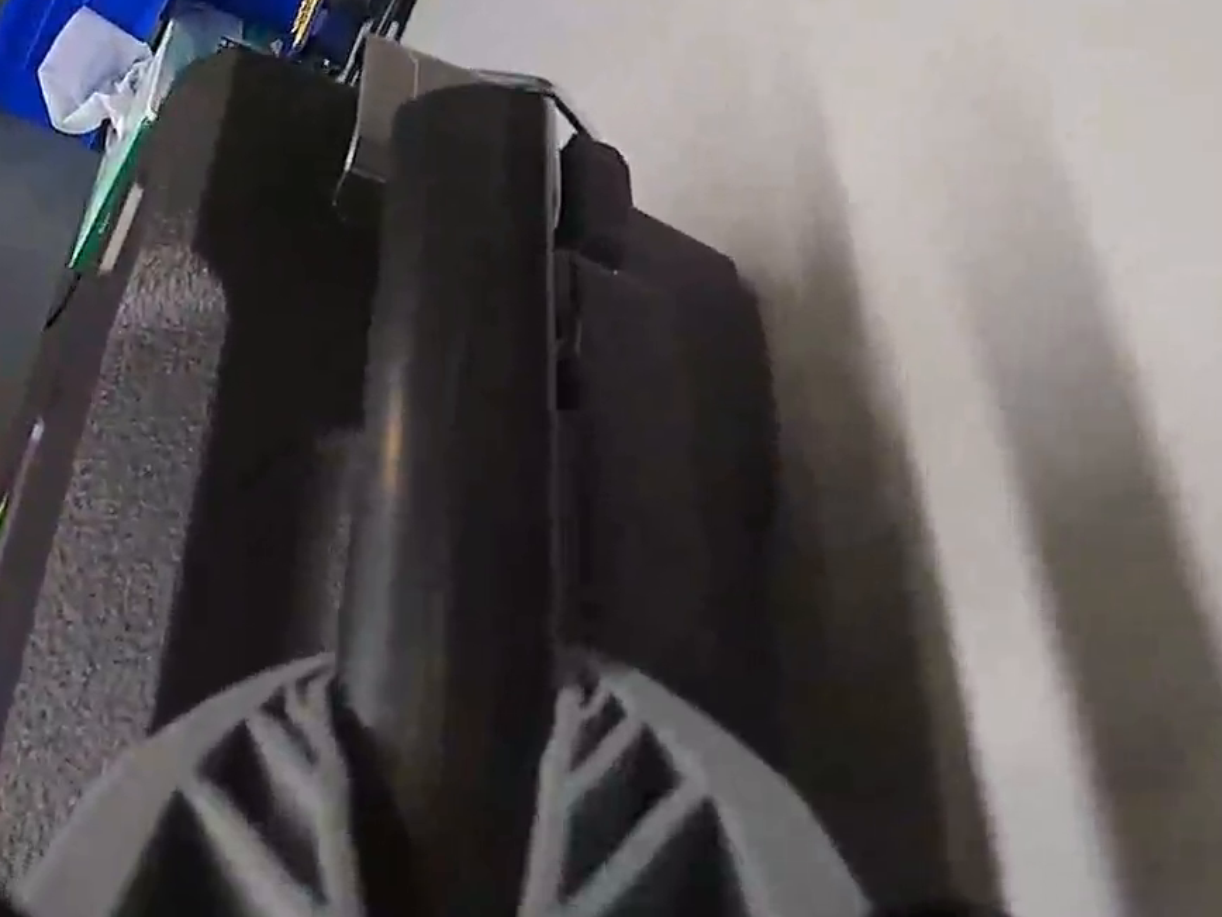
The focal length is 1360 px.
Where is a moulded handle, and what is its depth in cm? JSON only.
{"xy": [442, 423], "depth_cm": 13.7}
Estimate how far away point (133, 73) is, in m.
0.76
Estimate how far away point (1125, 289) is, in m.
0.18
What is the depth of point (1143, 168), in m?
0.18
